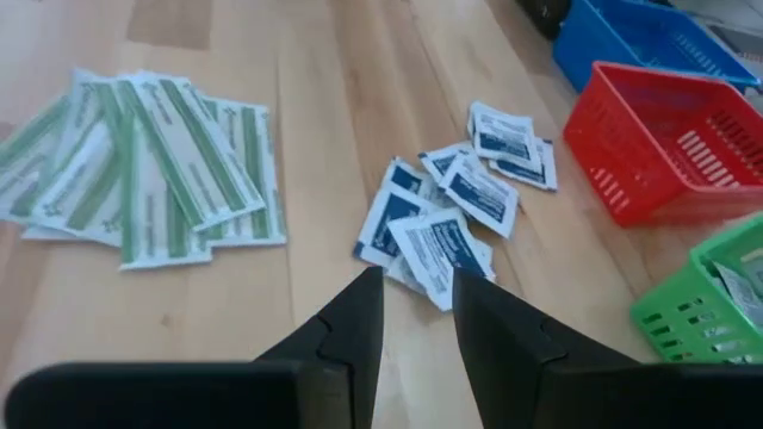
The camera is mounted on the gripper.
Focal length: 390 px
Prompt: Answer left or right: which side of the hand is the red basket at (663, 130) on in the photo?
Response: right

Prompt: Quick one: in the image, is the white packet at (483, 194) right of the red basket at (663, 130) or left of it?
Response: left

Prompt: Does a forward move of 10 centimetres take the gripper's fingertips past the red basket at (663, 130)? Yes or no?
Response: no

